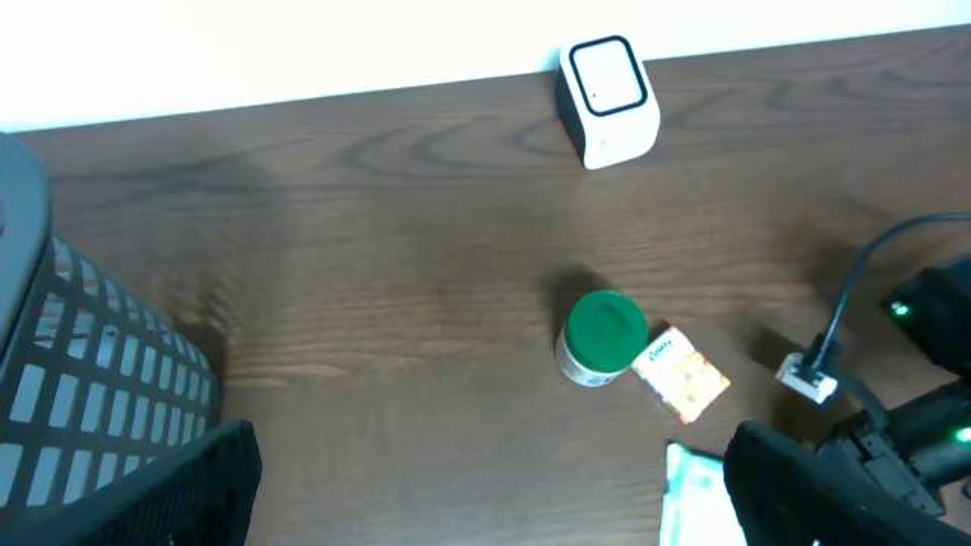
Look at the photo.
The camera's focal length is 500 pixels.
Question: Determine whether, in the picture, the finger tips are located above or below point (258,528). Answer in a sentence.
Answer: In the picture, the finger tips are above point (258,528).

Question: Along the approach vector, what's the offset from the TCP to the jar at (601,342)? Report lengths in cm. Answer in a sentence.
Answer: Counting only the direction the gripper points, the jar at (601,342) is ahead of the jaw tips by 26.9 centimetres.

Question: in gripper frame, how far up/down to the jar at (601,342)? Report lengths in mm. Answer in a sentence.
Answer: In the gripper frame, the vertical correction needed to align with the jar at (601,342) is 157 millimetres down.

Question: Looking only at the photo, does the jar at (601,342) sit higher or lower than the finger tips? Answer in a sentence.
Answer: In the photo, the jar at (601,342) appears higher than the finger tips.

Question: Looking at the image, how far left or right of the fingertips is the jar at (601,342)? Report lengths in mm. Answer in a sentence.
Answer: With respect to the gripper tips, the lateral displacement of the jar at (601,342) is 92 millimetres to the right.

